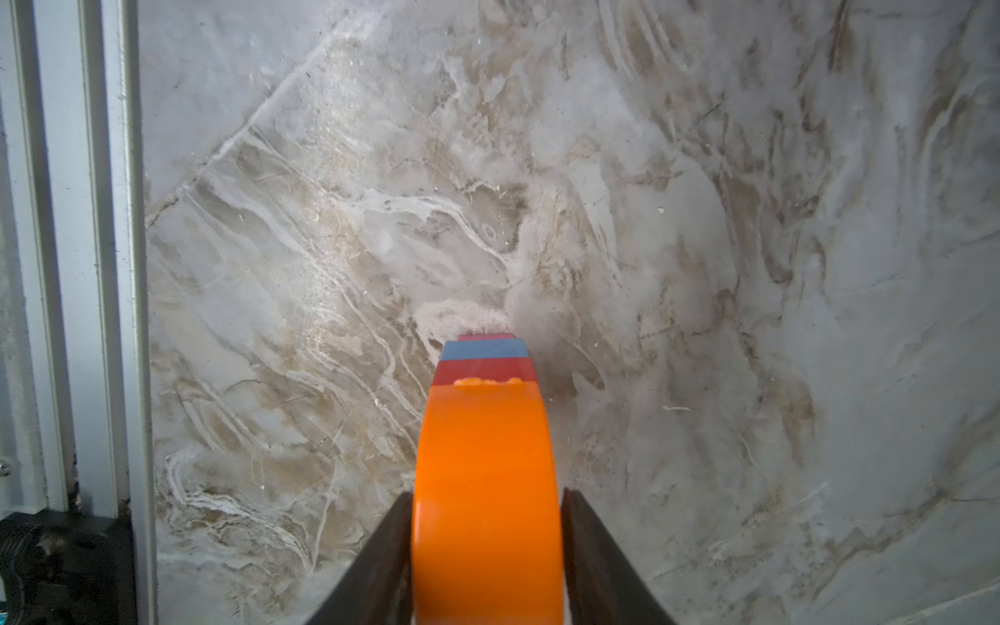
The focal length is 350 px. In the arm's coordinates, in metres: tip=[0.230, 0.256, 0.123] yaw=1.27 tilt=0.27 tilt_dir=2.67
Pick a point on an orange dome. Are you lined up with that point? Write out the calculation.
Orange dome: pixel (486, 460)
Spot straight below the gripper: (494, 510)
Error right in the image ≈ -0.003 m
Error up in the image ≈ 0.019 m
Image right, in the arm's axes = (cos(yaw), sin(yaw)) = (cos(1.27), sin(1.27)) = (0.296, 0.955)
Image up, in the arm's axes = (-sin(yaw), cos(yaw)) = (-0.955, 0.296)
Move = error right × image right + error up × image up = -0.003 × (0.296, 0.955) + 0.019 × (-0.955, 0.296) = (-0.019, 0.003) m
New position = tip + move = (0.230, 0.256) + (-0.019, 0.003) = (0.211, 0.259) m
Distance to move = √((-0.019)² + 0.003²) = 0.019 m
Lined up (within 0.02 m)? 0.019 < 0.02, so yes
